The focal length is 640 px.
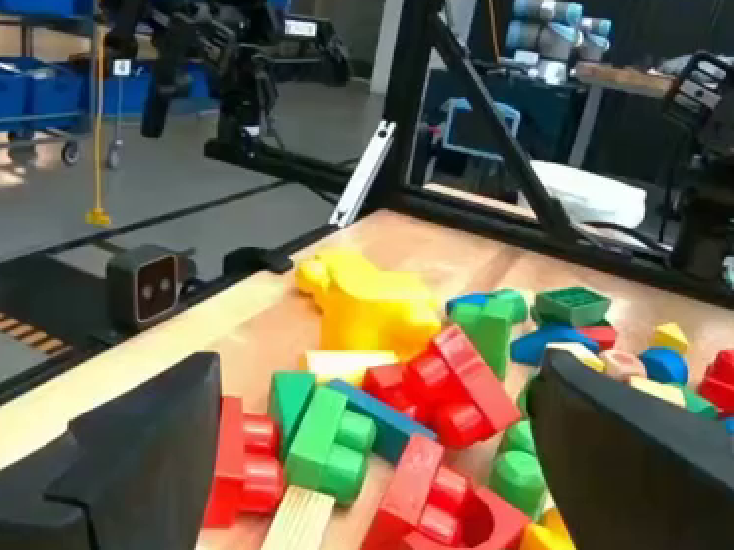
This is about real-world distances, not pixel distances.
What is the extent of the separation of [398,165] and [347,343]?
1.415 ft

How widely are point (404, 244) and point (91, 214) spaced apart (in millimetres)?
2235

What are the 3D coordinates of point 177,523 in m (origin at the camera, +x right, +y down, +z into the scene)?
(-0.025, 0.032, 0.082)

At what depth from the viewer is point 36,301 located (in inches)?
78.54

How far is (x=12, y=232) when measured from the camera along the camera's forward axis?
7.984 feet

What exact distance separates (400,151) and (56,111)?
3.048 m

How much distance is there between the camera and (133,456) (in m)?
0.066

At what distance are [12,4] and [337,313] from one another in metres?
3.216

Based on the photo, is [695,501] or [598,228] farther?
[598,228]

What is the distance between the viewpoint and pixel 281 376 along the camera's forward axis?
0.365 metres

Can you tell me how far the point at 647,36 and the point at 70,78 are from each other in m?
3.378

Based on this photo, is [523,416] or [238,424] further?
[523,416]

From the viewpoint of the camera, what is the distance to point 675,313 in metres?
0.658

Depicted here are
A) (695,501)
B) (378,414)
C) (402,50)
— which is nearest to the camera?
(695,501)

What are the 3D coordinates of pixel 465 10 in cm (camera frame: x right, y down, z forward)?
(63.3, -171.7, 418.6)

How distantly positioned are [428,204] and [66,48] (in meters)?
3.738

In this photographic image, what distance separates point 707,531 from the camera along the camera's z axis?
0.220 feet

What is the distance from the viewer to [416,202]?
0.821 m

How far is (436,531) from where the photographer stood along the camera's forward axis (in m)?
0.290

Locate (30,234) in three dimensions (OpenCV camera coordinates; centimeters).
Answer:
(-134.1, -16.2, 244.5)

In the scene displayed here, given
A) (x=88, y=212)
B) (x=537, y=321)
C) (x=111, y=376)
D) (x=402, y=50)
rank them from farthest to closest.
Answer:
1. (x=88, y=212)
2. (x=402, y=50)
3. (x=537, y=321)
4. (x=111, y=376)

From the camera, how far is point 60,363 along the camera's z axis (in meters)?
0.390

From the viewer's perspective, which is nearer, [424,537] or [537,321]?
[424,537]
